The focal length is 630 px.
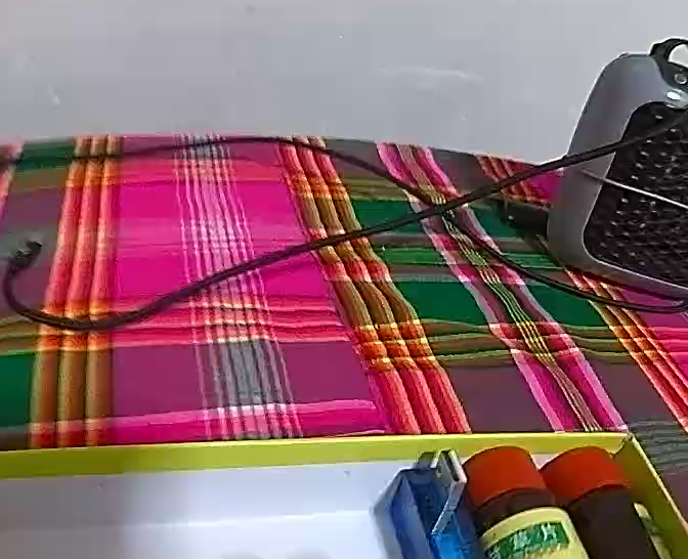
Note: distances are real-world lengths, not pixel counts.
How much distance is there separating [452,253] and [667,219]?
4.75 inches

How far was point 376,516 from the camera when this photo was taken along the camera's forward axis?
184 millimetres

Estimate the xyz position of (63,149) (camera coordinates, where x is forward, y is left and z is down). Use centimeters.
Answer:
(36.9, 17.6, -9.1)

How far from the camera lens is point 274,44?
53.9 cm

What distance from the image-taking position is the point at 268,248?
30.6 cm

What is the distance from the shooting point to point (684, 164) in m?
0.29

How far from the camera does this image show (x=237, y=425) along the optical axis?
21.1 centimetres

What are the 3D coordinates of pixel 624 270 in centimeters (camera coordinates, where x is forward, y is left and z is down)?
(33.4, -15.7, -1.1)

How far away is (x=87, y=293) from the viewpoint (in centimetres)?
25.6

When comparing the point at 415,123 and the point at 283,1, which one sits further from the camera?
the point at 415,123

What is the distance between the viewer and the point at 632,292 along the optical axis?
0.35 metres

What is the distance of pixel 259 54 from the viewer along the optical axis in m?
0.54

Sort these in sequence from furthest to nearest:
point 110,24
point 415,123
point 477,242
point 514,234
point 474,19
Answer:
point 415,123, point 474,19, point 110,24, point 514,234, point 477,242

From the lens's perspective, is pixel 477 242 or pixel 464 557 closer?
pixel 464 557

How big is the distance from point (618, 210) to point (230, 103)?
36.9cm

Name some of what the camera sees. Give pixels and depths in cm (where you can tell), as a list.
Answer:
- blue clear case [419,526]
- grey fan heater [664,178]: 30.1 cm

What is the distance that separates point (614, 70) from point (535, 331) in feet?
0.48

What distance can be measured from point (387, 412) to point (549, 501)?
0.08 m
